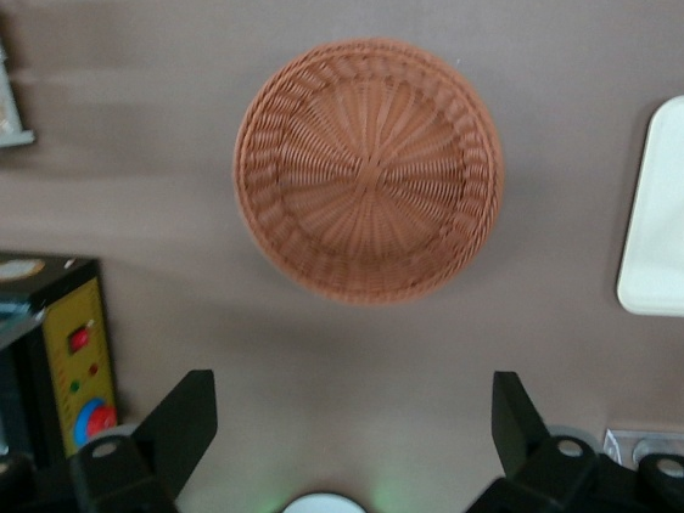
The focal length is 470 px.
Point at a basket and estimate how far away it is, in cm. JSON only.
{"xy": [369, 170], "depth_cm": 55.4}
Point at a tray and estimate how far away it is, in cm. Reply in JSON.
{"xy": [676, 209], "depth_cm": 56.3}
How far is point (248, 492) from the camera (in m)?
0.713
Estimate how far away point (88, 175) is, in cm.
57.7
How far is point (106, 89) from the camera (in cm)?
54.7
